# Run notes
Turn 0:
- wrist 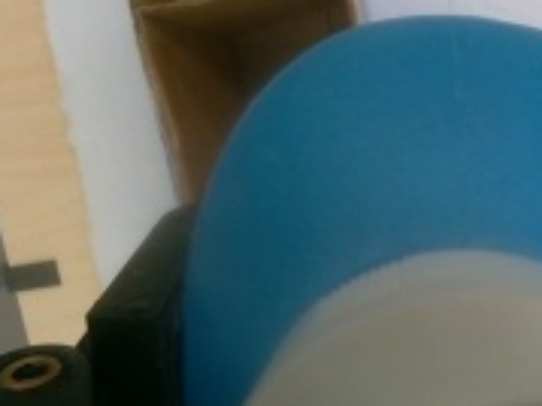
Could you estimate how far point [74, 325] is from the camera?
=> Somewhere near 54.4 cm.
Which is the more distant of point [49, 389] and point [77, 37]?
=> My answer is point [77, 37].
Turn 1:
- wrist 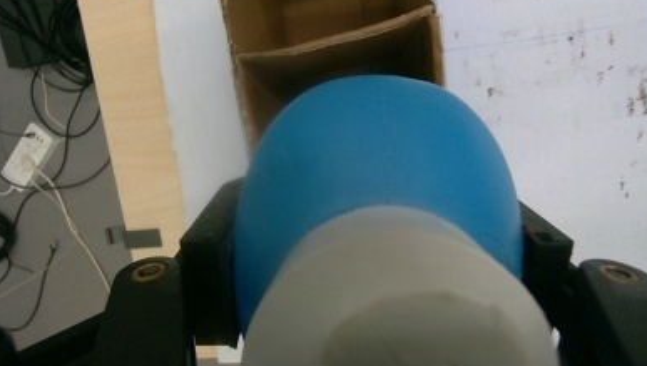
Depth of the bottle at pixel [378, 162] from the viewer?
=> The depth is 8.6 cm.
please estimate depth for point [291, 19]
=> Close to 32.2 cm.
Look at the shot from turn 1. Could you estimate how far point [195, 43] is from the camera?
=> 34.6 cm, roughly.
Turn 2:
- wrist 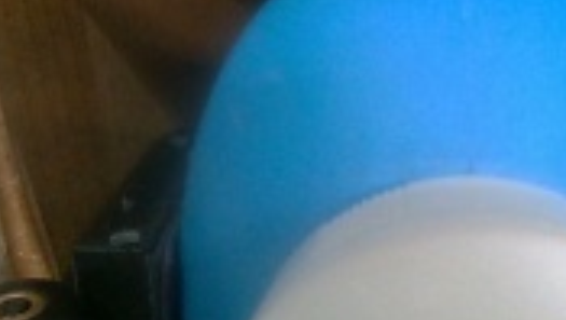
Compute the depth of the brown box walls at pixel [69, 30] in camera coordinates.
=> I'd estimate 9.4 cm.
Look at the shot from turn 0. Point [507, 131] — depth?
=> I'd say 8.7 cm.
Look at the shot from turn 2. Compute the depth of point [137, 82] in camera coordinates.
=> 9.9 cm.
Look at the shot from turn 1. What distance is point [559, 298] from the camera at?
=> Looks like 8.8 cm.
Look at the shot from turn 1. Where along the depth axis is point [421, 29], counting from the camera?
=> About 18.0 cm from the camera.
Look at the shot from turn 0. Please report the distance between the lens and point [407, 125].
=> 9.0 cm, roughly.
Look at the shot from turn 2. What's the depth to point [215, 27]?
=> I'd estimate 14.9 cm.
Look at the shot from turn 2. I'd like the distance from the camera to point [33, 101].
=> It's 8.5 cm away.
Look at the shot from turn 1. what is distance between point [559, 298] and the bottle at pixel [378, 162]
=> Straight line: 5.5 cm.
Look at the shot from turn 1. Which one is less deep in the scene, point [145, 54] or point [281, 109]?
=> Point [281, 109] is closer.
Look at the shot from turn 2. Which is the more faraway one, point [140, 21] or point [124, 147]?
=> Point [140, 21] is deeper.
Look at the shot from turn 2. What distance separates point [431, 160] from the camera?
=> 7.0 cm from the camera.
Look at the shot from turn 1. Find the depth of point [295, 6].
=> Its depth is about 32.0 cm.
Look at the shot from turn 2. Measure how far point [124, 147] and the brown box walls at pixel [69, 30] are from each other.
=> Estimated: 1.7 cm.
